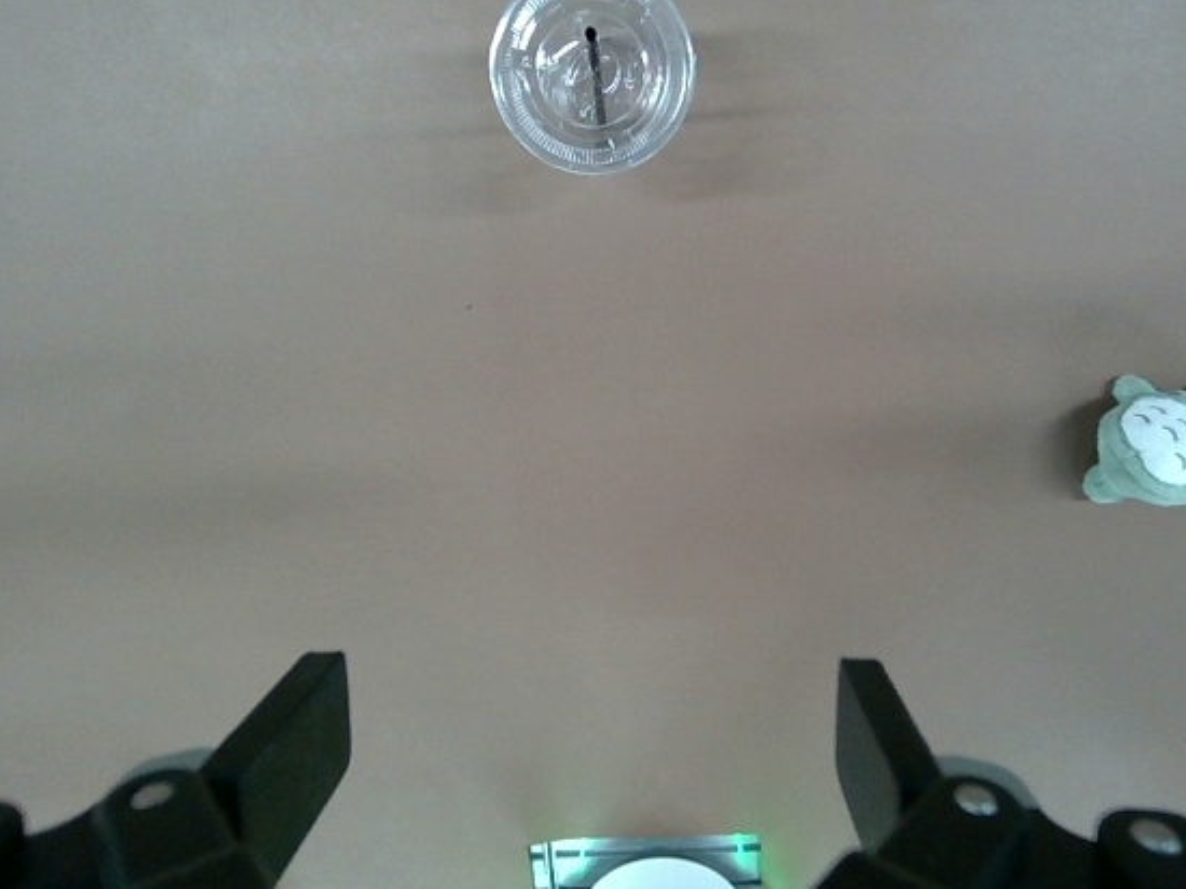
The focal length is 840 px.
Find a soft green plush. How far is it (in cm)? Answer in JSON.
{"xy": [1171, 447], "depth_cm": 53.4}
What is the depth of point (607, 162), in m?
0.418
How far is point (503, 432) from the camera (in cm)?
60.1
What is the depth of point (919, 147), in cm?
54.8
